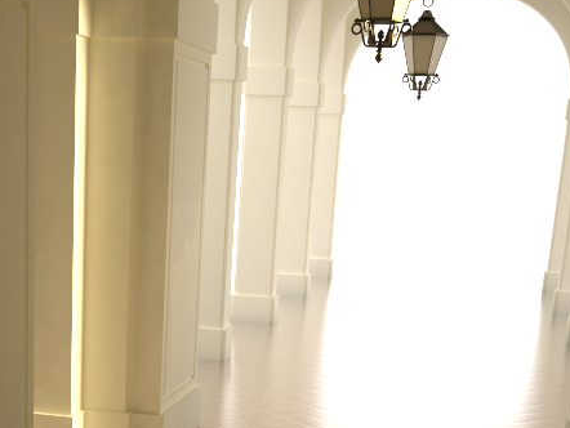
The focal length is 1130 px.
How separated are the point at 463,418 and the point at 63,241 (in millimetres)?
5194

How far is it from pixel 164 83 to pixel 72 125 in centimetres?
85

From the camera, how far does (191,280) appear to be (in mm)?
10878

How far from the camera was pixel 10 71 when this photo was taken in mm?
6406

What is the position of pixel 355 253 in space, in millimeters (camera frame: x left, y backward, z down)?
(-2020, -33858, 1158)

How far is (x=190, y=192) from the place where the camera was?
10635 millimetres

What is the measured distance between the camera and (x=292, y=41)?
1887cm

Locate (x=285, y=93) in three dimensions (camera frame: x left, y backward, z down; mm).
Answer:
(25, -18803, -1822)

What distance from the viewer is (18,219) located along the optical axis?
6559 mm

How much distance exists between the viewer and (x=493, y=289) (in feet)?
84.7

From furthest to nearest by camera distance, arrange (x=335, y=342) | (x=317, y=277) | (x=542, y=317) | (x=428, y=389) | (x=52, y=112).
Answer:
1. (x=317, y=277)
2. (x=542, y=317)
3. (x=335, y=342)
4. (x=428, y=389)
5. (x=52, y=112)

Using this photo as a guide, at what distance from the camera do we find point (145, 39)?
32.3ft

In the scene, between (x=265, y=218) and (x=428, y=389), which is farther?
(x=265, y=218)

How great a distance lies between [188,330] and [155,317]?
3.29ft

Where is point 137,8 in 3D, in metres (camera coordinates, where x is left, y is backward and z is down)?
(1.21, -9.70, -1.62)

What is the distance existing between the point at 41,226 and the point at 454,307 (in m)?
13.8

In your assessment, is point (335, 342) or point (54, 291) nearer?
point (54, 291)

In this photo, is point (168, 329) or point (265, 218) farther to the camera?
point (265, 218)

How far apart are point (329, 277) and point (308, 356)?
34.9 feet

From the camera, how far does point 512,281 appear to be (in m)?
27.7

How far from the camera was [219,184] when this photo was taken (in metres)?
15.1

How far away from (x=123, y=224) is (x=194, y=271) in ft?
4.33

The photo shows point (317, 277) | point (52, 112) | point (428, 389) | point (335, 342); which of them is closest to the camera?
point (52, 112)
